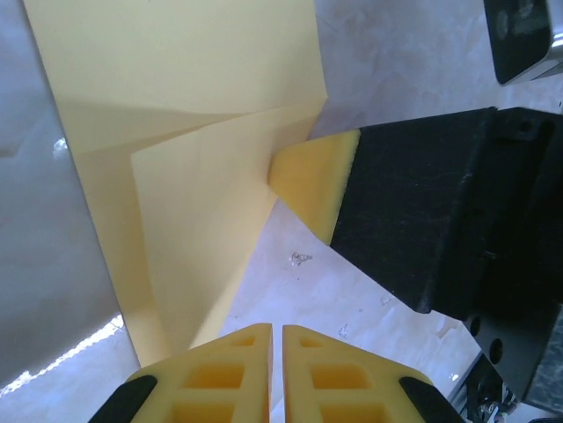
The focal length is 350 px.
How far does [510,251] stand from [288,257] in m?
0.080

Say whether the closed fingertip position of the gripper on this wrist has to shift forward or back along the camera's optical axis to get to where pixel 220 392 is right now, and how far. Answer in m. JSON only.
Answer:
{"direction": "back", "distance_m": 0.034}

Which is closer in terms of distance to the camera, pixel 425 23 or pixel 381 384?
pixel 381 384

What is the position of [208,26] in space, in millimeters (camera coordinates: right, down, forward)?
(-21, -58, 107)

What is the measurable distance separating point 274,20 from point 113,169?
7.7cm

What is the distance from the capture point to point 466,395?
0.321 m

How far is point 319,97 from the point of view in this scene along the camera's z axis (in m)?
0.142

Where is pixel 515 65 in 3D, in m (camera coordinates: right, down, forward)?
(0.082, -0.050, 0.116)

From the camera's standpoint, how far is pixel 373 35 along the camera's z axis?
157 millimetres

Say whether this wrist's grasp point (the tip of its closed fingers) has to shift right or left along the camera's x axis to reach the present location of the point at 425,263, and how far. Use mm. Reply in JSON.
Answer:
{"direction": "right", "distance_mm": 38}

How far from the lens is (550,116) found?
0.083m

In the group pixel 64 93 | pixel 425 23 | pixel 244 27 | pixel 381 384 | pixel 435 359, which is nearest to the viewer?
pixel 381 384

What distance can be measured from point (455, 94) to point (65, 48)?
0.696 ft

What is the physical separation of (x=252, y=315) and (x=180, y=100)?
0.084m

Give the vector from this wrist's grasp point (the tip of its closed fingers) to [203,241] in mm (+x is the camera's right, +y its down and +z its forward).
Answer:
(-26, -25, 25)

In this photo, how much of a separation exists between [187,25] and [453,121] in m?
0.080

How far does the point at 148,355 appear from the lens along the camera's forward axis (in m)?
0.112

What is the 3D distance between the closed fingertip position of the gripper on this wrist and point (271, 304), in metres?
0.050

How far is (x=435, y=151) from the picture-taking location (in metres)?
0.087

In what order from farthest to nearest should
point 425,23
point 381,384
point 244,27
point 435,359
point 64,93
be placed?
1. point 435,359
2. point 425,23
3. point 244,27
4. point 64,93
5. point 381,384

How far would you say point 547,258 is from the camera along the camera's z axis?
7.5cm

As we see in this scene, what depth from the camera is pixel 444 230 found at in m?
0.087

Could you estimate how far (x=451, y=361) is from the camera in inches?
11.07

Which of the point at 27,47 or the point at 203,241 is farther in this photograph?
the point at 203,241

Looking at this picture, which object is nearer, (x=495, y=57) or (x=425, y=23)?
(x=495, y=57)

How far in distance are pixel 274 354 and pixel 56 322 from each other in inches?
2.37

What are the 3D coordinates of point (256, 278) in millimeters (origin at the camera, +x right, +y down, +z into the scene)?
(-8, 25, 136)
